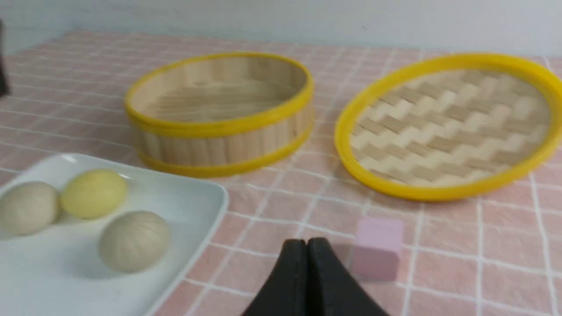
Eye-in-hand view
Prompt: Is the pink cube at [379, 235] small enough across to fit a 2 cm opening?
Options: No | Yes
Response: No

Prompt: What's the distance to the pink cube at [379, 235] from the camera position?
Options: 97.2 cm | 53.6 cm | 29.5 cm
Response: 29.5 cm

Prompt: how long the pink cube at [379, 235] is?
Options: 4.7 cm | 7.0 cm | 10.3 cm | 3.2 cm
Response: 4.7 cm

